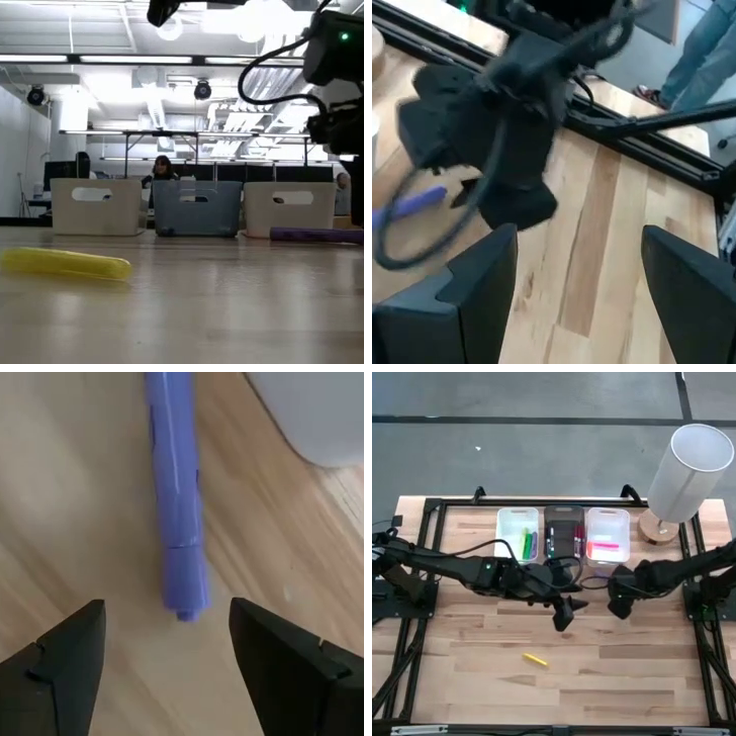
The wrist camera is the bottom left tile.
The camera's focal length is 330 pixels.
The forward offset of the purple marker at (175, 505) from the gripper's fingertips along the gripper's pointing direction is 3 centimetres.
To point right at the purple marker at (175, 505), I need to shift 0 centimetres to the right and 3 centimetres up.
